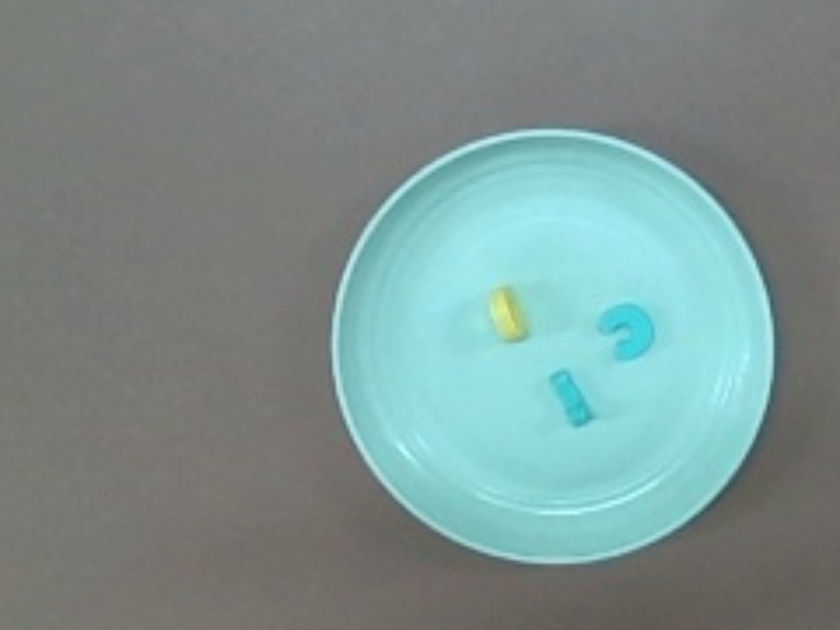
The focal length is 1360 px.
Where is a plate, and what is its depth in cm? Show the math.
Location: (554, 320)
Opposite edges: (334, 346), (771, 346)
Apparent size = 771 − 334 = 437 px
Physical size ≈ 19.7 cm
Depth = focal length × physical size ÷ apparent size = 1360 × 19.7 ÷ 437 = 61.3 cm
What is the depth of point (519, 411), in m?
0.633
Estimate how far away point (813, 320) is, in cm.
62.9
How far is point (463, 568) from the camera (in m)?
0.657
